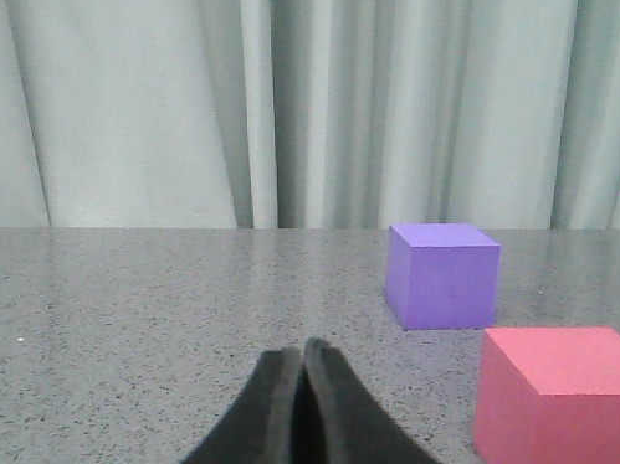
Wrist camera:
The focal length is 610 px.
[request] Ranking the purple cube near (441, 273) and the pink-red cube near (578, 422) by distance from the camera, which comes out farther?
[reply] Probably the purple cube.
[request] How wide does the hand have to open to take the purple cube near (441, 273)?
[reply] Roughly 8.0 cm.
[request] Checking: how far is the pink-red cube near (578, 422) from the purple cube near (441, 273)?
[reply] It's about 18.6 cm.
